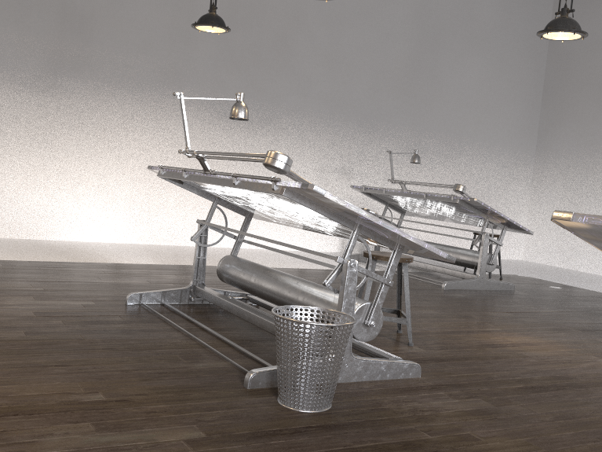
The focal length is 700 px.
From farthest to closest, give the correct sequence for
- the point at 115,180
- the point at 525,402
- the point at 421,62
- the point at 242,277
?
the point at 421,62 > the point at 115,180 > the point at 242,277 > the point at 525,402

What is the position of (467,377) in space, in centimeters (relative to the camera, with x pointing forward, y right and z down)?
(363, 85, 78)

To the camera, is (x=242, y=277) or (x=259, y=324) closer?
(x=259, y=324)

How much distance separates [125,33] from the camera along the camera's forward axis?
7558 millimetres

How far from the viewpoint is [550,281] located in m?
8.56

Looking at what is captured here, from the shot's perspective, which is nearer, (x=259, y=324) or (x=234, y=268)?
(x=259, y=324)

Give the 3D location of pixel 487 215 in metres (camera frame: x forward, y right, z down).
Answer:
(7.14, 1.88, -0.11)

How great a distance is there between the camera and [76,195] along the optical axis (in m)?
7.48

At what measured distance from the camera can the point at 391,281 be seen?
134 inches

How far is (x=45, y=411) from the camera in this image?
8.14 ft

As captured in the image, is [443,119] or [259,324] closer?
[259,324]

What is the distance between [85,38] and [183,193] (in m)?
2.04

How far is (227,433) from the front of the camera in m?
2.48

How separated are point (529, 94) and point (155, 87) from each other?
6.08m

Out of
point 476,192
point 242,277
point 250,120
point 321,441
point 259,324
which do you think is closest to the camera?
point 321,441

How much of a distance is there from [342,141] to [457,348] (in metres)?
5.28

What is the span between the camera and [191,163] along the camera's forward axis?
26.7 feet

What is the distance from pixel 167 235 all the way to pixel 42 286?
11.0ft

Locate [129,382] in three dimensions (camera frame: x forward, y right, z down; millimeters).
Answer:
(2916, -723, 659)

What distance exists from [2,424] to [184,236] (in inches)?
233

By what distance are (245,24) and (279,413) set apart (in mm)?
6404

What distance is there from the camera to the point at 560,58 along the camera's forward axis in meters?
10.8

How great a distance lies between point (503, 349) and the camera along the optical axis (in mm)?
4420
